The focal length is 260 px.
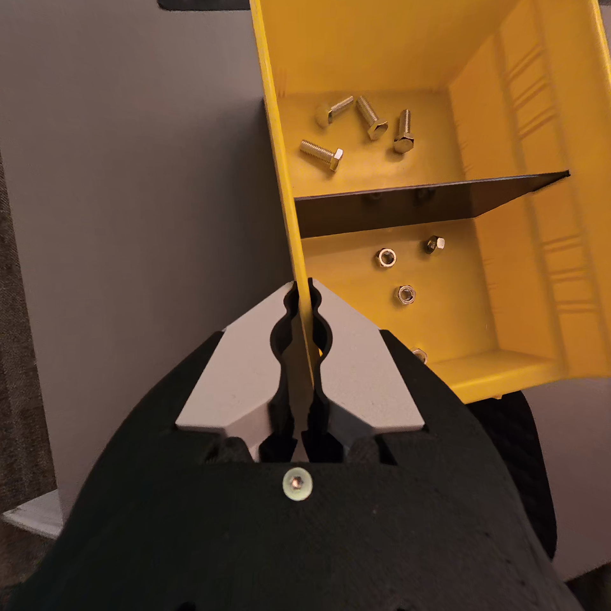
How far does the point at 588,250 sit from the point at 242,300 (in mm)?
250

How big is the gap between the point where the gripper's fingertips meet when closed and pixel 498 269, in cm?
19.4

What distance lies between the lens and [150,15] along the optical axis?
21.7 centimetres

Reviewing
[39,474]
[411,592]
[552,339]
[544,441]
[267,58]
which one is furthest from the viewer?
[39,474]

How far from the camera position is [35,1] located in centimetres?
20.4

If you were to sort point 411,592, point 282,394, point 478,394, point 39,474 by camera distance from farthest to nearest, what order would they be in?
point 39,474 → point 478,394 → point 282,394 → point 411,592

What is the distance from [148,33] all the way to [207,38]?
0.05 m

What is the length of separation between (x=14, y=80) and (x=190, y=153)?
138 mm

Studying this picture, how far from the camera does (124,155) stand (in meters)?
0.21

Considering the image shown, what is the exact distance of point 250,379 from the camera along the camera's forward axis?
77 millimetres

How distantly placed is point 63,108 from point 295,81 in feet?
0.61

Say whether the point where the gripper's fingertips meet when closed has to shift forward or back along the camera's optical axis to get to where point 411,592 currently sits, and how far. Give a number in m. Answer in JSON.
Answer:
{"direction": "back", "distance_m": 0.115}

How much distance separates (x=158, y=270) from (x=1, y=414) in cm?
117.4

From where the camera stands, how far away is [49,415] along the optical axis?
0.19m

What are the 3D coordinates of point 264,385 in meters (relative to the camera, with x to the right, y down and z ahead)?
(-0.012, 0.023, 0.075)

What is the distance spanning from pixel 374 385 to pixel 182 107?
0.27 m

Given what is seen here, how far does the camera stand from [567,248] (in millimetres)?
185

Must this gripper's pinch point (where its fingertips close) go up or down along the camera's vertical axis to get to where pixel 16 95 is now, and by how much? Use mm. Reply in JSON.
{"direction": "up", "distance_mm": 148}

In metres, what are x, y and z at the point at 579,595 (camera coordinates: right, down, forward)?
(0.270, 0.286, 0.252)

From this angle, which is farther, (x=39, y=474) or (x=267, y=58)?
(x=39, y=474)

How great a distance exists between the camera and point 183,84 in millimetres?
218

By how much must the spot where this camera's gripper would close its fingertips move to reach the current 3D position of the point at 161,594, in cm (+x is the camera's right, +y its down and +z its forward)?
(-2.1, 5.7, -11.5)

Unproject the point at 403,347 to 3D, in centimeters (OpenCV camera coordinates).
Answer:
(3.3, 1.4, 8.8)

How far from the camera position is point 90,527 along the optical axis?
0.05 m

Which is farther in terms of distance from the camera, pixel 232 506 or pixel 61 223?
pixel 61 223

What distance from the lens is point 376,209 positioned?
180mm
